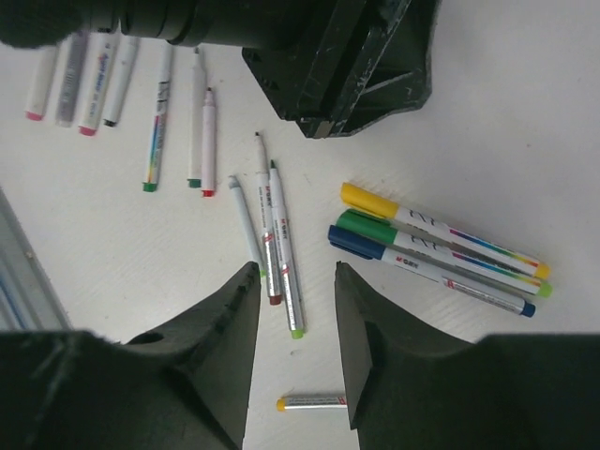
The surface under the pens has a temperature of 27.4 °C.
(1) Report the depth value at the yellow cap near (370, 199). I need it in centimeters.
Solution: 25.1 centimetres
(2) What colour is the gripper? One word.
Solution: Black
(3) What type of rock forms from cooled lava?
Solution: Igneous rock
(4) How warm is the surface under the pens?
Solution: The surface is at 27.4 °C.
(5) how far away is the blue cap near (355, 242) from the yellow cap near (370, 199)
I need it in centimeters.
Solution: 3.2 centimetres
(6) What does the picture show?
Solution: A black robotic gripper is above a pale surface with colourful marker pens scattered on it.
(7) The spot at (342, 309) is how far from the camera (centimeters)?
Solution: 13.1 centimetres
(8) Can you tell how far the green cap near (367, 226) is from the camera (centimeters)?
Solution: 25.2 centimetres
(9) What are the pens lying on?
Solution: A pale, flat surface
